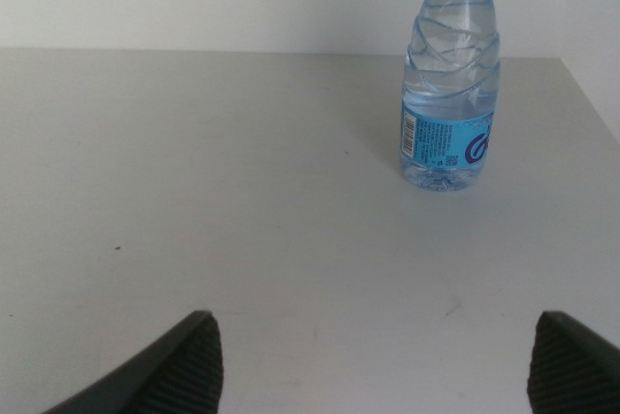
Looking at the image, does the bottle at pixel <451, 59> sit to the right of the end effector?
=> Yes
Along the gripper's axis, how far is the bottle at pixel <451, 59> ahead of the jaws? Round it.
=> Roughly 9 inches
